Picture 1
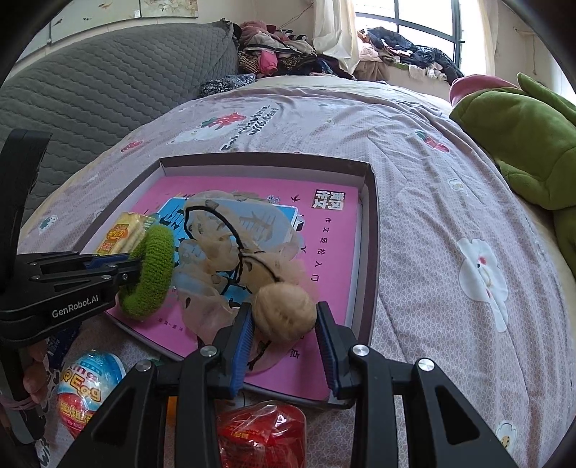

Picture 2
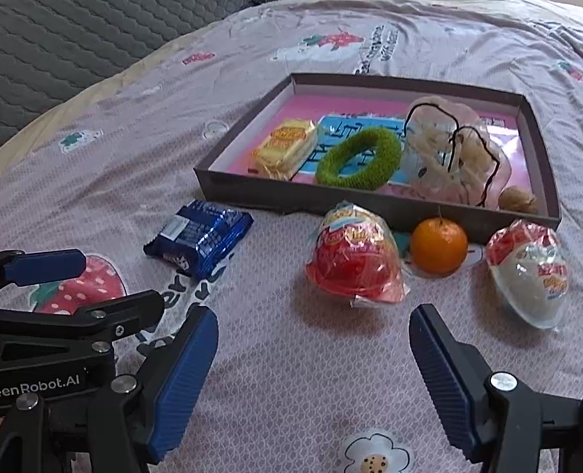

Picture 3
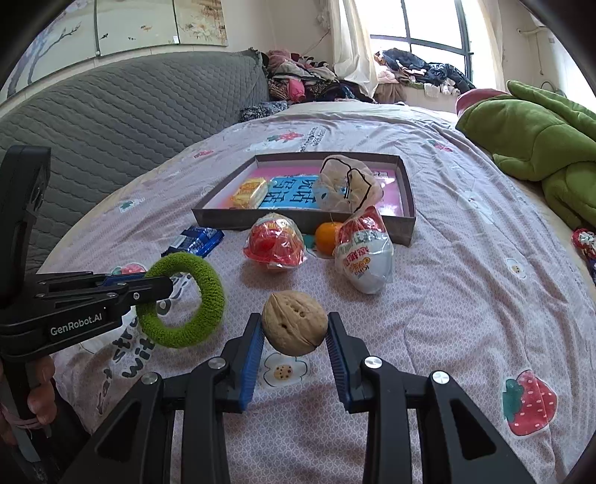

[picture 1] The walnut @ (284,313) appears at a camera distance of 10 cm.
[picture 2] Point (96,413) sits 7 cm from the camera.
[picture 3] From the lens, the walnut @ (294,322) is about 10 cm away.
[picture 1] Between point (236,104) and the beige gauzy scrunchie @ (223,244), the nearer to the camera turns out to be the beige gauzy scrunchie @ (223,244).
